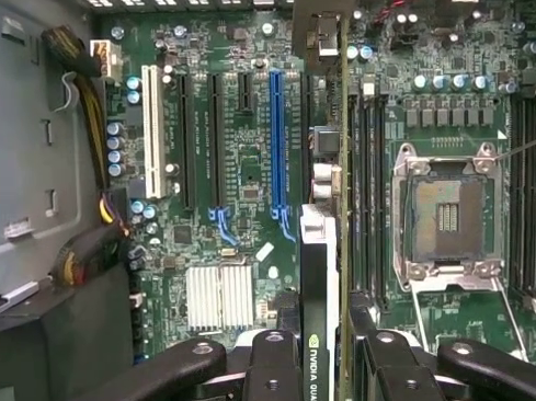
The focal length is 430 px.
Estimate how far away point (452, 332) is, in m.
0.304
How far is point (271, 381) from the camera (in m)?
0.086
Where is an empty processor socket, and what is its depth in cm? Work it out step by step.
Pixel: (445, 218)
Edge pixels: (447, 158), (447, 285)
Span in pixels = 285 - 158 = 127 px
Physical span ~ 8.6 cm
Distance from the camera = focal length * physical span / span in pixels = 430 * 8.6 / 127 = 29.1 cm
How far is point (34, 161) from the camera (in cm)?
22.3
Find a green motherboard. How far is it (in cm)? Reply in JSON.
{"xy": [243, 191], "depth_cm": 29.6}
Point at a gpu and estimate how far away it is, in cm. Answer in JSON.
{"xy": [319, 327], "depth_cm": 12.9}
